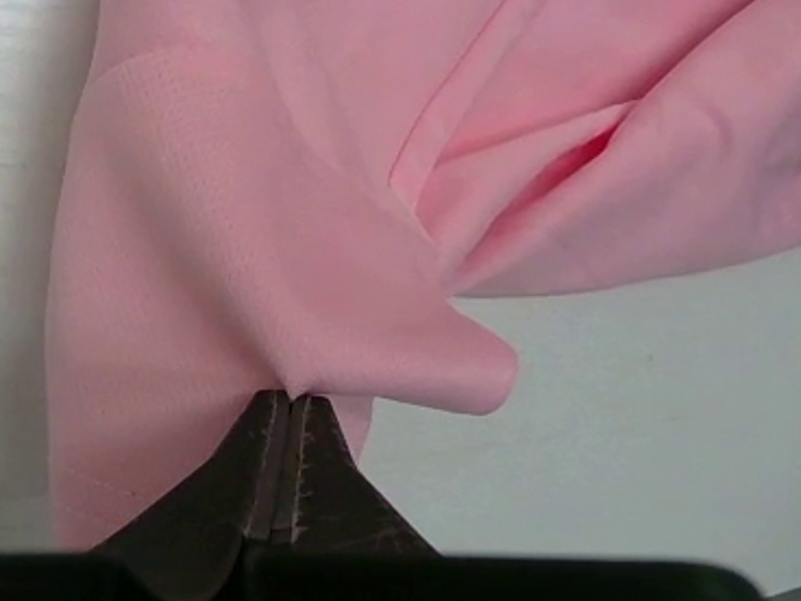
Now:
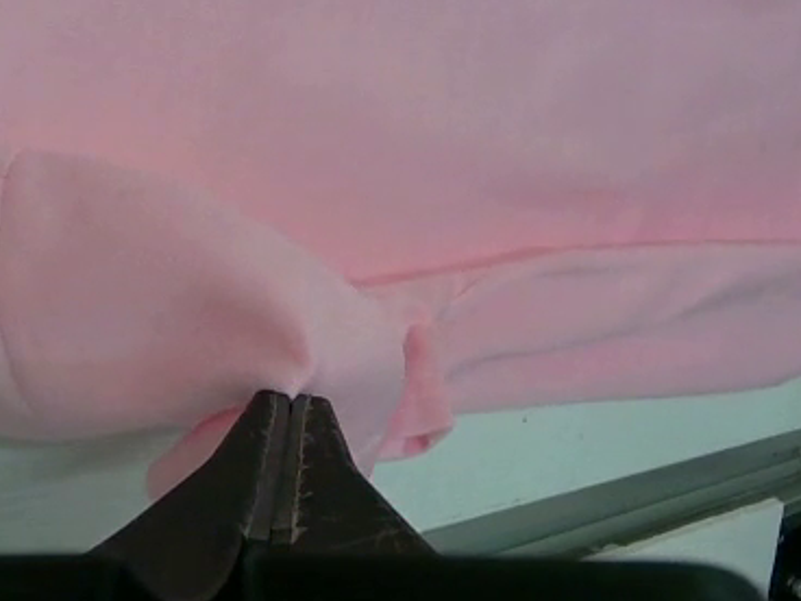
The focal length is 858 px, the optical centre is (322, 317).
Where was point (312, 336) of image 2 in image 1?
moved
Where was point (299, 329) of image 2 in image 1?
hidden
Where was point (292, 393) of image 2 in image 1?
moved
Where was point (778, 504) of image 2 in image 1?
out of view
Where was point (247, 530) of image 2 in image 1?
on the gripper
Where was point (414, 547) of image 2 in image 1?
on the gripper
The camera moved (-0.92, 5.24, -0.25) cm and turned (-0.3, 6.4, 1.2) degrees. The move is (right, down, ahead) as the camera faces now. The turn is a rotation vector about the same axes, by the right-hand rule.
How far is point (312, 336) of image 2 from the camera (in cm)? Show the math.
Same point in image 1: it moved, so can't triangulate
Depth ≈ 16.9 cm
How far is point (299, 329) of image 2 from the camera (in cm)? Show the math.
Same point in image 1: hidden, so can't triangulate
Depth ≈ 16.9 cm
